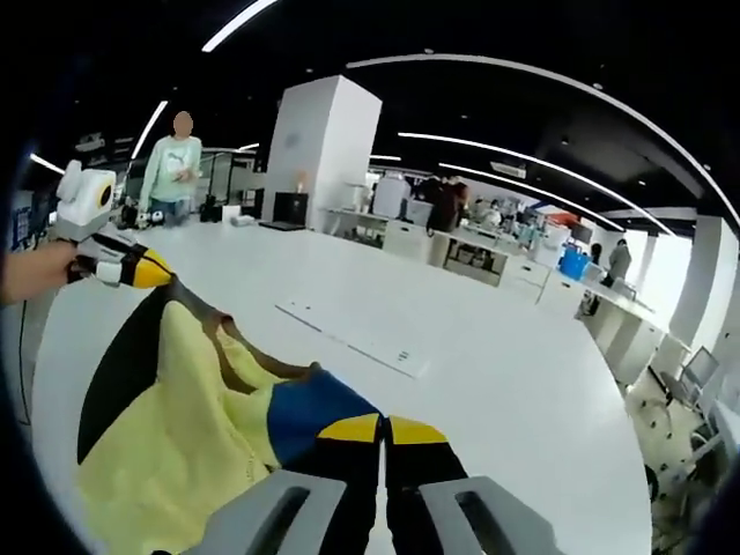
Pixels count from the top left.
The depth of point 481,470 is 19.2 centimetres.
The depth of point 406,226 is 221.1 centimetres.
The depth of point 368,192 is 257.7 centimetres.
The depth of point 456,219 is 217.5 centimetres.
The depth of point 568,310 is 166.6 centimetres.
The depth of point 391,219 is 230.0 centimetres.
